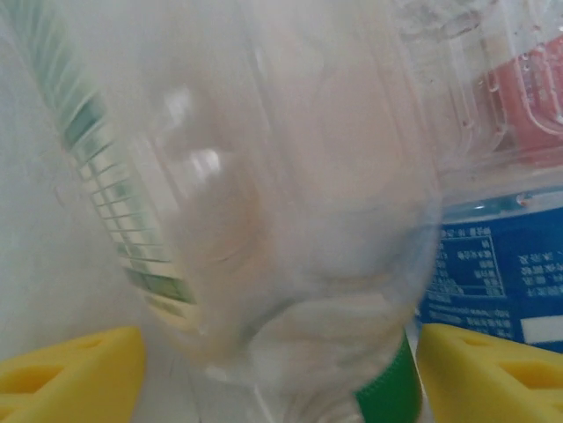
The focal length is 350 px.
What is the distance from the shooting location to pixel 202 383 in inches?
3.89

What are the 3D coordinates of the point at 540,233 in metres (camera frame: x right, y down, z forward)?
(0.057, 0.005, 0.073)

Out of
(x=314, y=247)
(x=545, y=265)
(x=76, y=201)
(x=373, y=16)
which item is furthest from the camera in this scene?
(x=373, y=16)

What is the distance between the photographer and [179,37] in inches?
4.25

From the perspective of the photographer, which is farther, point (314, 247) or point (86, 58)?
point (314, 247)

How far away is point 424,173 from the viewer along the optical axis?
0.139 m

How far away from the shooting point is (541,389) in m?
0.063

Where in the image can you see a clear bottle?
[290, 221]

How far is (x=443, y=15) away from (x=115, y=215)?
0.154 m

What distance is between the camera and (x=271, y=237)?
0.368 ft

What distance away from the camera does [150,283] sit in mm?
96

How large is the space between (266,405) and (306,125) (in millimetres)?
92

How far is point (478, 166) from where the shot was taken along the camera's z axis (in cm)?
14.7

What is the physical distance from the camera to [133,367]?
0.087 metres

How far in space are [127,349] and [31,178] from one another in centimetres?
5.0

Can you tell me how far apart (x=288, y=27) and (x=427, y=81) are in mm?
63

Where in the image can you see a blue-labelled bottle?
(493,274)

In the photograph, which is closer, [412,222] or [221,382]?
[221,382]

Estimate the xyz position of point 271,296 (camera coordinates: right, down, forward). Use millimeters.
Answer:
(-2, 26, 109)
